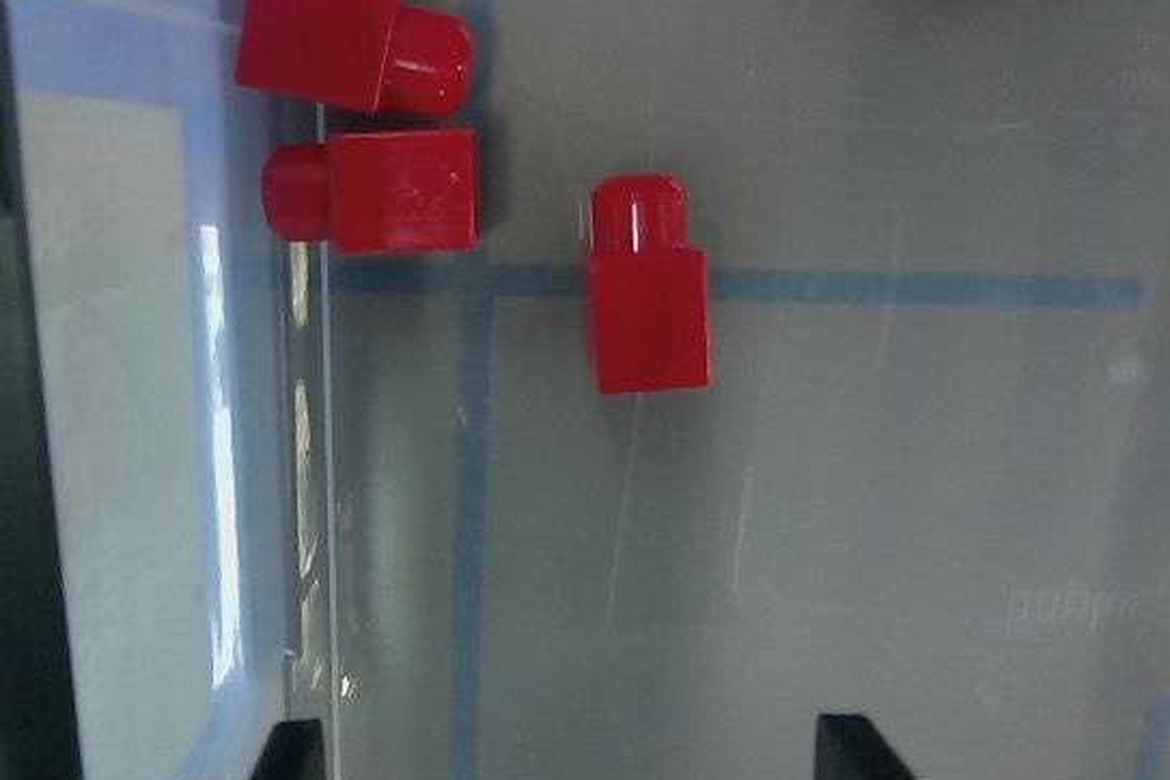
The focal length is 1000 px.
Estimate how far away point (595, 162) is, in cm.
29.3
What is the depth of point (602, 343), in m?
0.266
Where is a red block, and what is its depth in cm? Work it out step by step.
Position in the image: (647, 281)
Endpoints: (642, 175), (652, 390)
Size in the image = sqrt((652 - 642)**2 + (390 - 175)**2) = 215 px
Real size ~ 5.8 cm
Distance = focal length * real size / size in the image = 1000 * 5.8 / 215 = 27.0 cm
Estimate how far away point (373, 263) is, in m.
0.299
